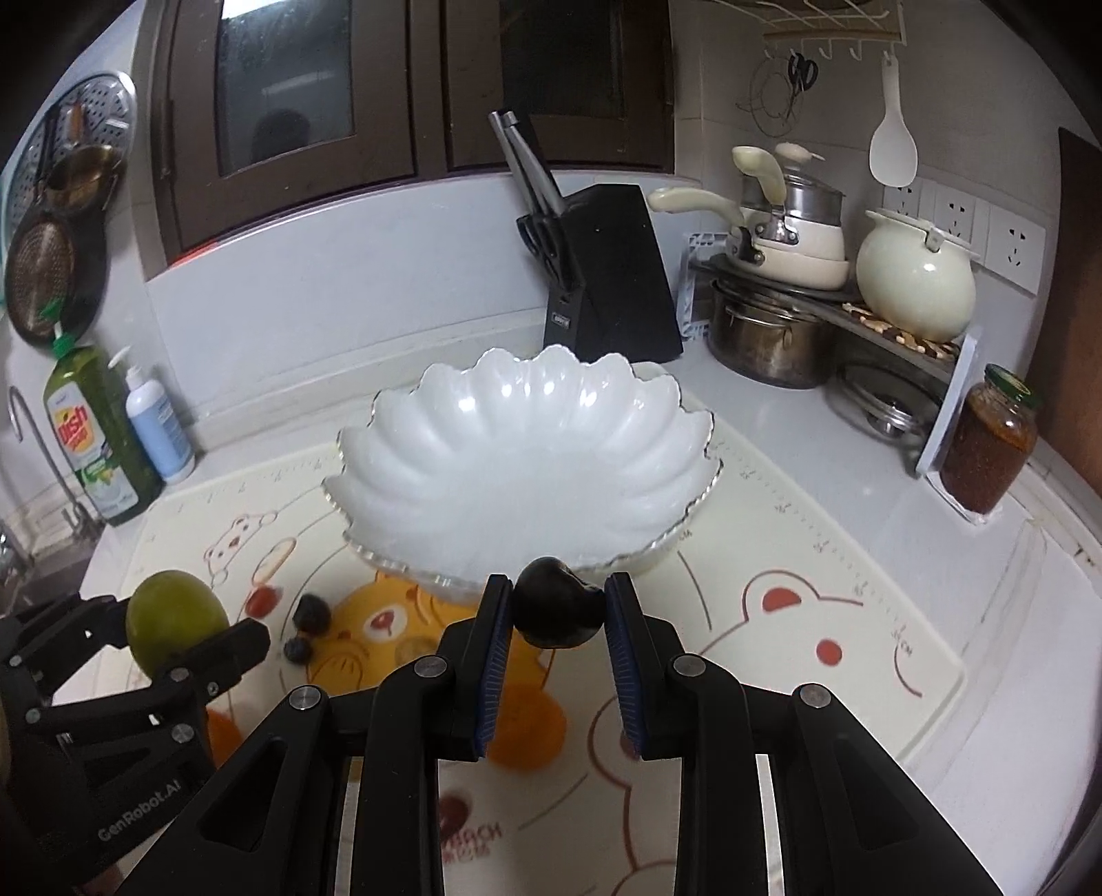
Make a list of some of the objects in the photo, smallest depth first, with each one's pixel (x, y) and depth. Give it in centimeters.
- orange fruit: [531, 726], 17.4 cm
- white scalloped bowl: [502, 463], 37.3 cm
- black knife block: [611, 293], 44.4 cm
- stainless steel pot: [760, 338], 46.6 cm

